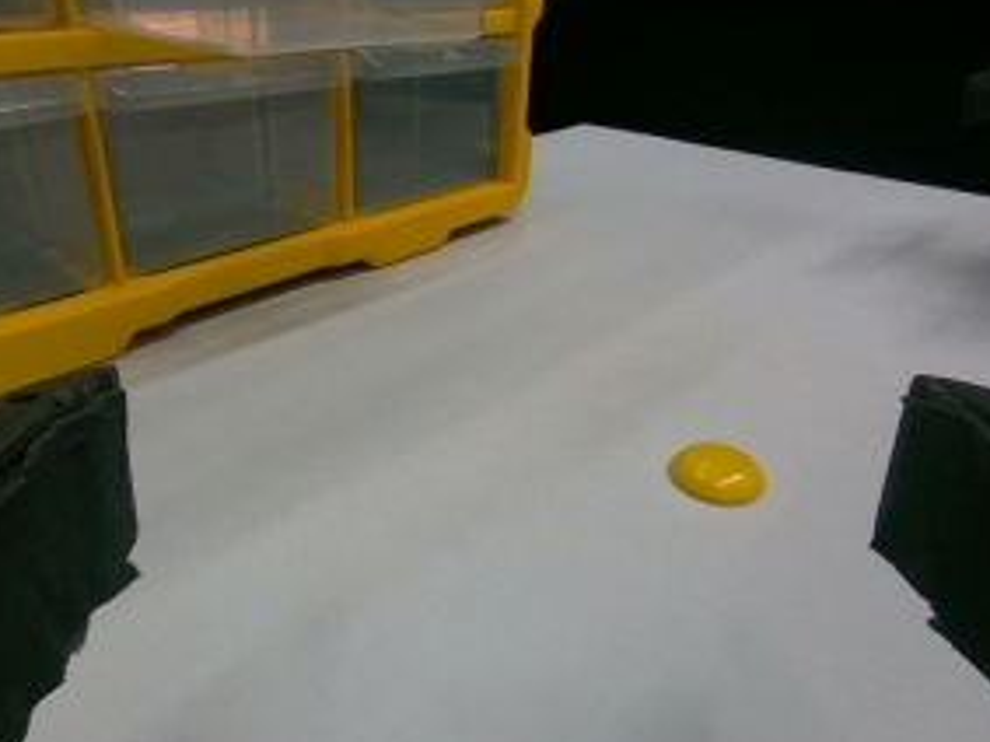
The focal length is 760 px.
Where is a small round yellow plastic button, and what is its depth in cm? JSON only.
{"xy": [715, 470], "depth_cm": 24.0}
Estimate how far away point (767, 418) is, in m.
0.278
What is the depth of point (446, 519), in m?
0.225
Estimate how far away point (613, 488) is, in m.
0.240
